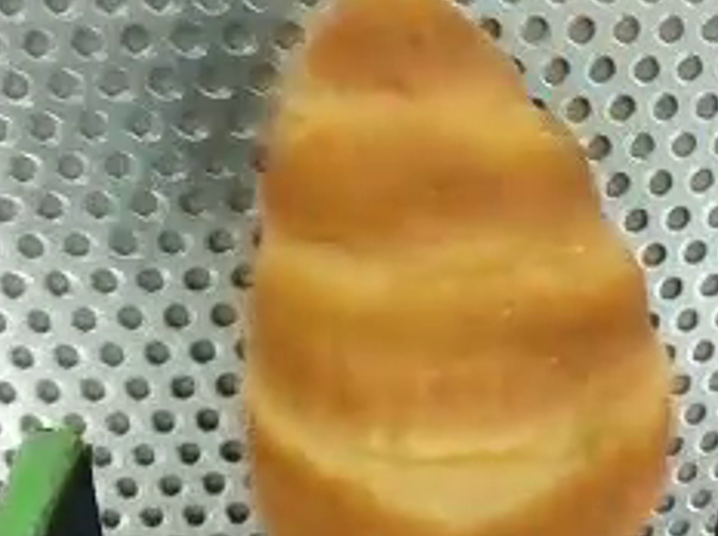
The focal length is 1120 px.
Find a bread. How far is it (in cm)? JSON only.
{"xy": [454, 355], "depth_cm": 14.9}
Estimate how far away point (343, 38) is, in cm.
15.6
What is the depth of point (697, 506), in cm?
21.8
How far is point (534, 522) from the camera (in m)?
0.153
